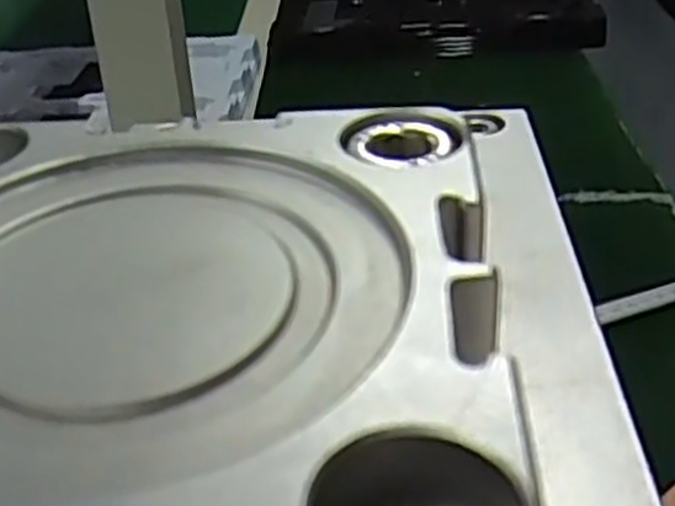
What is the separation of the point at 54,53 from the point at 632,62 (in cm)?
53.4

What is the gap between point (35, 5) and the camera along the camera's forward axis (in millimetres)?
1316

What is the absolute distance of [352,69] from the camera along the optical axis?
893 mm

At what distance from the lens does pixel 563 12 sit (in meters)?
0.885

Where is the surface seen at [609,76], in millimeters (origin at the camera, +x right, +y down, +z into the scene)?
(237, -155, 800)

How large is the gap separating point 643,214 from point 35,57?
1.875ft

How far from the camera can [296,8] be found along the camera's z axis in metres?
0.919

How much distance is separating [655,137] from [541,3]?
0.903ft

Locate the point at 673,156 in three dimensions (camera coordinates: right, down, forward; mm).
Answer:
(248, -73, 688)

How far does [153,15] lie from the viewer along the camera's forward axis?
17.30 inches

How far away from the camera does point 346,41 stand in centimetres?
86.7

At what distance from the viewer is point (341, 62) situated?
0.884 meters

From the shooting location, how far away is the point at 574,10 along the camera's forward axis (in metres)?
0.884

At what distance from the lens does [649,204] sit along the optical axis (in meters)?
0.615

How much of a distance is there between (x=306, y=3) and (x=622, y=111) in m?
0.356

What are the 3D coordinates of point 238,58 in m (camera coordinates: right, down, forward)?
(-0.091, -0.179, 0.806)
